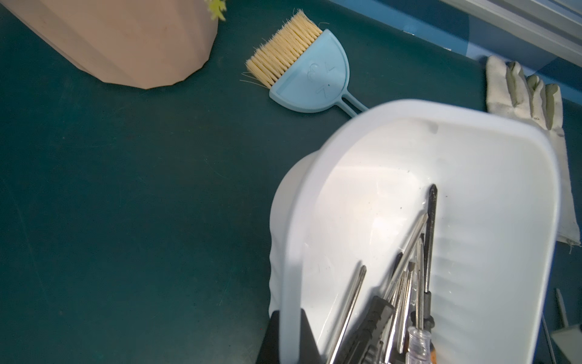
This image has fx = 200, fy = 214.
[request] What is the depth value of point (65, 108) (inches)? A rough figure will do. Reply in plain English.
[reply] From the lens, point (65, 108) is about 7 in away.
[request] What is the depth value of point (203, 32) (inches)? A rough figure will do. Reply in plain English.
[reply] From the lens, point (203, 32) is about 7 in away.
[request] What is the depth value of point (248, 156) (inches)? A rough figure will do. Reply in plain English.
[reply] From the lens, point (248, 156) is about 8 in away.
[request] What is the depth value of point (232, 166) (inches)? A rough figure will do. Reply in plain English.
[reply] From the lens, point (232, 166) is about 8 in away.
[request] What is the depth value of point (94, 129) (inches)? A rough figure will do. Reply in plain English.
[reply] From the lens, point (94, 129) is about 7 in away.
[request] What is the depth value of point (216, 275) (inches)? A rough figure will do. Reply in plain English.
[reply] From the lens, point (216, 275) is about 7 in away.
